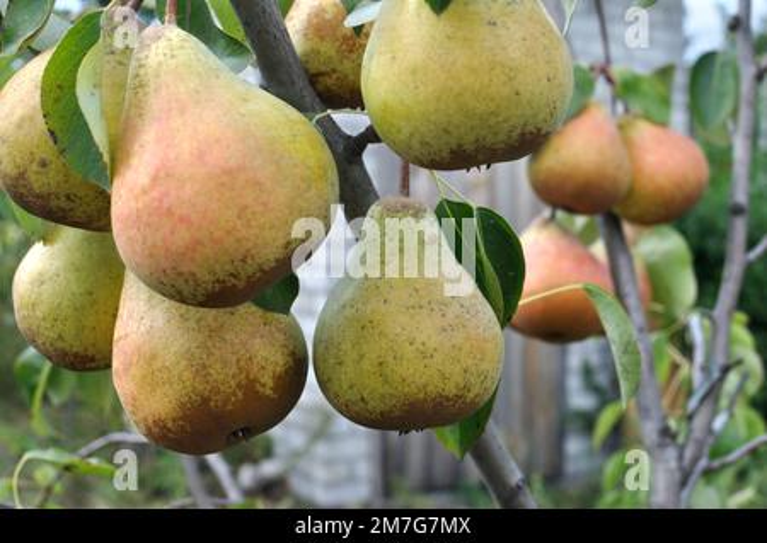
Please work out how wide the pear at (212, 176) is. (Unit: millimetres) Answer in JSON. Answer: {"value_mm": 78}
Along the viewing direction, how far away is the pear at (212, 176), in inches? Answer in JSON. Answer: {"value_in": 23.3}
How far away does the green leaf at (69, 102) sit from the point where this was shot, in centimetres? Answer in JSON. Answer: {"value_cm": 63.0}
